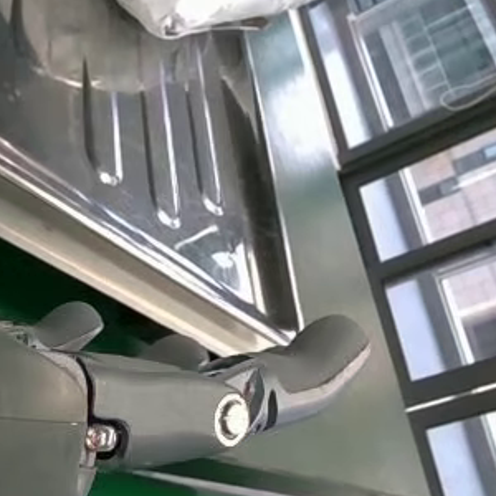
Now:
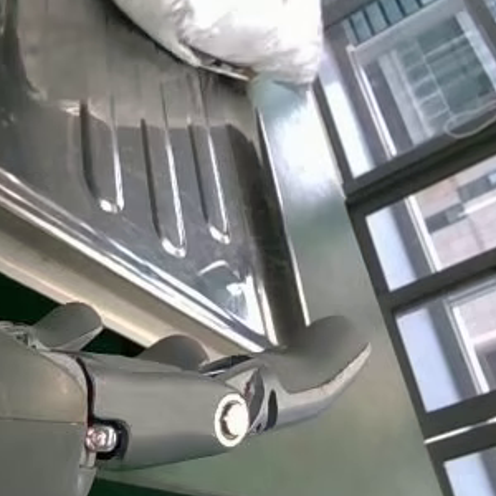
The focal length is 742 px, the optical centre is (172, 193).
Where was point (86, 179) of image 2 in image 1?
[87, 152]
